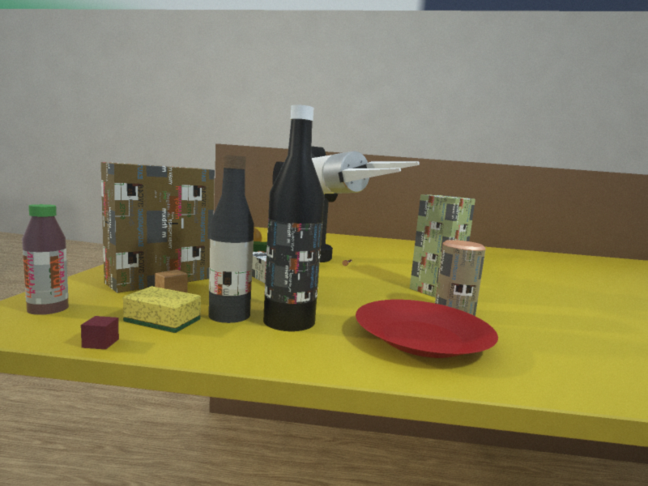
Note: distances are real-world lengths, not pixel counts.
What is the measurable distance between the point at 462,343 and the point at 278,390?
0.871ft

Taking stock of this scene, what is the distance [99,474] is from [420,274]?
4.045 ft

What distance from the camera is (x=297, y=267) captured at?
51.7 centimetres

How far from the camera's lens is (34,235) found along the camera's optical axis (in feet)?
1.666

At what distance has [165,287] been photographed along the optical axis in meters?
0.604

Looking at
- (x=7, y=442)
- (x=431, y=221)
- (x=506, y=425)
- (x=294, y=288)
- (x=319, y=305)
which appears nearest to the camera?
(x=506, y=425)

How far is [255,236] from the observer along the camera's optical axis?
0.992 m

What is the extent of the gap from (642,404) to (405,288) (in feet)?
1.363

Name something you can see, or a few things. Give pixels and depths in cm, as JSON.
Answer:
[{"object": "plate", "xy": [426, 328], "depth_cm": 56.9}, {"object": "block", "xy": [172, 280], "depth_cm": 61.1}, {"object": "box", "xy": [434, 231], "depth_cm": 72.8}]

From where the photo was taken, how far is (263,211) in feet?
4.682

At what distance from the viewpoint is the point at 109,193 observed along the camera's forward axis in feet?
2.027

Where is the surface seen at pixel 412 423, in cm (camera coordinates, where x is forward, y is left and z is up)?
(152.7, -35.0, -71.1)

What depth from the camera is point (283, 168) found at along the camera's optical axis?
1.690ft

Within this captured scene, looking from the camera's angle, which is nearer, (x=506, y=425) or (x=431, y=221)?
(x=506, y=425)

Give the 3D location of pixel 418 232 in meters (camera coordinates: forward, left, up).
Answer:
(0.757, -0.184, 0.021)

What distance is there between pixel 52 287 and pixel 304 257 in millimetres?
345

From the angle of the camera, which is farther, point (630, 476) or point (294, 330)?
point (630, 476)

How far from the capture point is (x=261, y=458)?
1.363m
